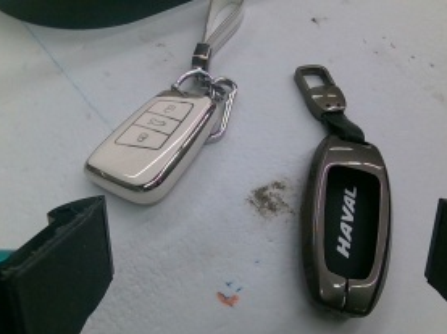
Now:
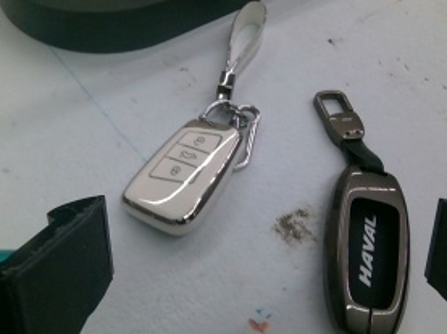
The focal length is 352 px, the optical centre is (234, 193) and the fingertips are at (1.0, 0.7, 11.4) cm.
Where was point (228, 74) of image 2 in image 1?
[203, 45]
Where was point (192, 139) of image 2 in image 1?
[163, 107]
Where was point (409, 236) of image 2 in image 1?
[390, 206]
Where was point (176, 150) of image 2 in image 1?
[145, 118]
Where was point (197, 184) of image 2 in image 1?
[165, 151]
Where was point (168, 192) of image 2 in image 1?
[134, 158]
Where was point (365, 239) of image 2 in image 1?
[344, 210]
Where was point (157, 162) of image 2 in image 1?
[124, 129]
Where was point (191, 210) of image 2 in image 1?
[157, 176]
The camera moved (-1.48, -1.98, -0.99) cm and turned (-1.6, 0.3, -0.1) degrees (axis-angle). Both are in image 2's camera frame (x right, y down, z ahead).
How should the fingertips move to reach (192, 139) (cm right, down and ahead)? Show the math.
In image 1: (163, 107)
Lens distortion: small
With the camera's turn undone = (163, 107) rotated by (1.6, -0.3, 0.1) degrees = (161, 96)
Shift in y = 96 - 139 = -43 px
Pixels from centre = 96 - 193 = -97 px
Depth = (focal length * move down - pixels from centre * move ahead) / shift = (352 * (-1.98) - (-97) * (-0.99)) / (-43) = (-696.96 - 96.03) / (-43) = -792.99 / (-43) = 18.4 cm
Right of the camera = (x - centre x) * depth / focal length = (192 - 234) * 18.4 / 352 = -2.2 cm
Down from the camera = (y - centre y) * depth / focal length = (139 - 193) * 18.4 / 352 = -2.8 cm
Offset = (right, down, depth) - fingertips = (-2.2, -2.8, 18.4) - (1.0, 0.7, 11.4) = (-3.2, -3.5, 7.0) cm
Between the fingers? no
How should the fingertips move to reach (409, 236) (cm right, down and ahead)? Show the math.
In image 1: (390, 206)
Lens distortion: small
With the camera's turn undone = (390, 206) rotated by (1.6, -0.3, 0.1) degrees = (388, 196)
Shift in y = 196 - 236 = -40 px
Pixels from centre = 196 - 193 = 3 px
Depth = (focal length * move down - pixels from centre * move ahead) / shift = (352 * (-1.98) - 3 * (-0.99)) / (-40) = (-696.96 - (-2.97)) / (-40) = -693.99 / (-40) = 17.3 cm
Right of the camera = (x - centre x) * depth / focal length = (409 - 234) * 17.3 / 352 = 8.6 cm
Down from the camera = (y - centre y) * depth / focal length = (236 - 193) * 17.3 / 352 = 2.1 cm
Offset = (right, down, depth) - fingertips = (8.6, 2.1, 17.3) - (1.0, 0.7, 11.4) = (7.6, 1.4, 5.9) cm
Between the fingers? no
